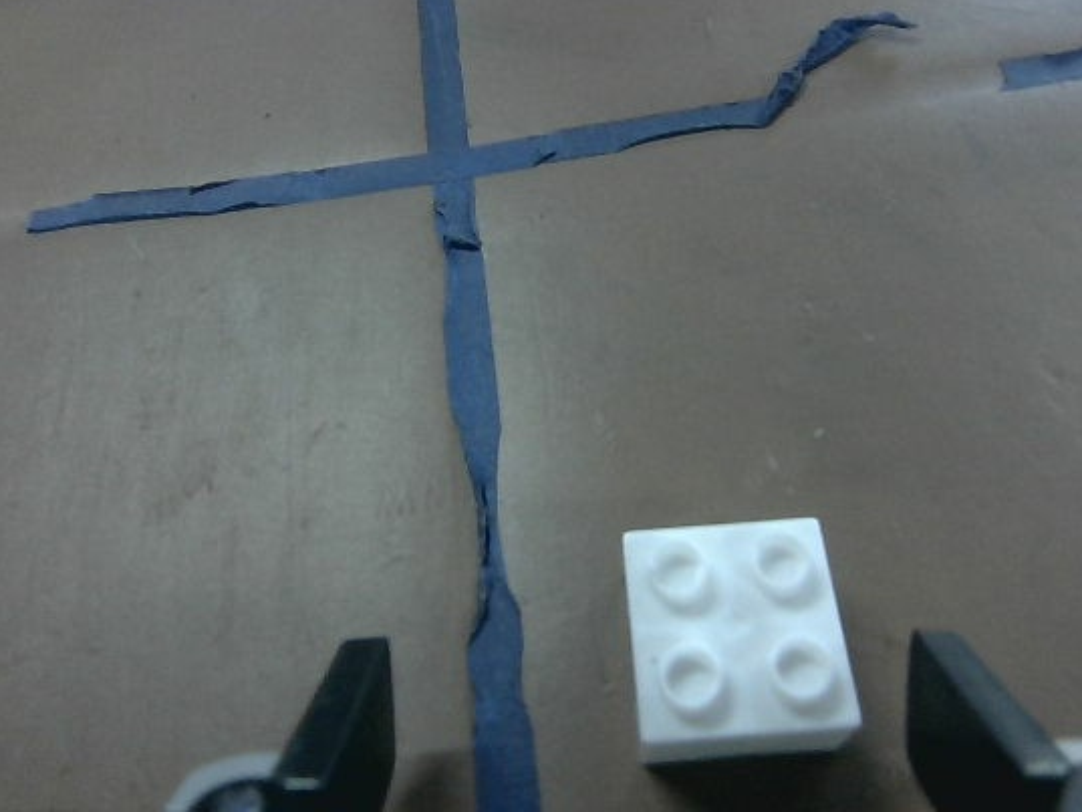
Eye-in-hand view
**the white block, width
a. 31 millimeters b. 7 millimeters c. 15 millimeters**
a. 31 millimeters

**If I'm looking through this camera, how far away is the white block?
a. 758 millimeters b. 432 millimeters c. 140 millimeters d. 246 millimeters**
c. 140 millimeters

